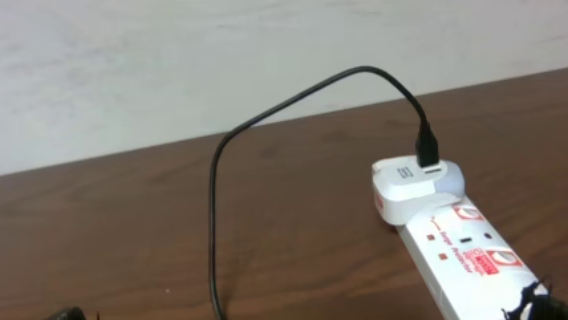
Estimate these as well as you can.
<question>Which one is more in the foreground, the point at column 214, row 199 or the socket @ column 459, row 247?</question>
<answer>The socket @ column 459, row 247.</answer>
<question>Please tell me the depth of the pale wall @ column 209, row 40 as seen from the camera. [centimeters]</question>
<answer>Approximately 56.2 centimeters.</answer>
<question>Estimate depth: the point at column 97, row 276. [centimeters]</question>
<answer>Approximately 38.3 centimeters.</answer>
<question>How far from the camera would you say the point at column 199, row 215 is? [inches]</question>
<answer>Approximately 17.3 inches.</answer>
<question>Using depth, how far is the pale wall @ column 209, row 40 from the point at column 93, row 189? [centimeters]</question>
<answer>Approximately 23.6 centimeters.</answer>
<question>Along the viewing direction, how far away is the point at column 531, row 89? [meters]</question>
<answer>Approximately 0.571 meters.</answer>
